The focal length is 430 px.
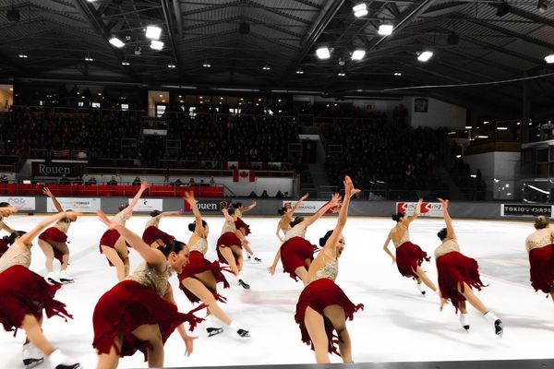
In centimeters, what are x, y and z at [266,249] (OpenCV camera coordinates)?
(-29, 179, 1172)

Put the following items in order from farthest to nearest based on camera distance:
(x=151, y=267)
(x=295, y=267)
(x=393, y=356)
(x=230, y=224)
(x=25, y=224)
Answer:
(x=25, y=224), (x=230, y=224), (x=295, y=267), (x=393, y=356), (x=151, y=267)

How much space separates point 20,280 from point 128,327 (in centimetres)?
172

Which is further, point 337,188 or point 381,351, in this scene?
point 337,188

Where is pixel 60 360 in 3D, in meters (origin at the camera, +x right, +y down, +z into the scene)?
(-1.91, 1.55, 3.77)

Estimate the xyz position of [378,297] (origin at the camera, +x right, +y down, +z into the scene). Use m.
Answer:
(1.68, 1.88, 7.10)

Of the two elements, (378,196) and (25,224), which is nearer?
(25,224)

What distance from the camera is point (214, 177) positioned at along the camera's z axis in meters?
27.1

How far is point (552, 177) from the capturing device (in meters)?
26.1

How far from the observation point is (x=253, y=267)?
934cm

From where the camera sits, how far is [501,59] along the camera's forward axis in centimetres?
2694

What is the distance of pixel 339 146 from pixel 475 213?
1199 centimetres

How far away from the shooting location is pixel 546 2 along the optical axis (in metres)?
15.8

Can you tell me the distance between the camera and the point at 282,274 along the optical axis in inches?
344

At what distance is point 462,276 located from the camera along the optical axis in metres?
5.33

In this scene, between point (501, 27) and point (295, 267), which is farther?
point (501, 27)

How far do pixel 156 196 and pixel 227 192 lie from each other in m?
5.45

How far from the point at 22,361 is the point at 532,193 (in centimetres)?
2546

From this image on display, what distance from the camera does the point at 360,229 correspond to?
17109 millimetres

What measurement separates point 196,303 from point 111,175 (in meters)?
21.8

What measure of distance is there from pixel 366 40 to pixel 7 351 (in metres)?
22.5

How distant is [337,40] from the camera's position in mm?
22516

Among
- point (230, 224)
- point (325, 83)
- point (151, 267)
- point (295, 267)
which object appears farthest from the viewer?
point (325, 83)
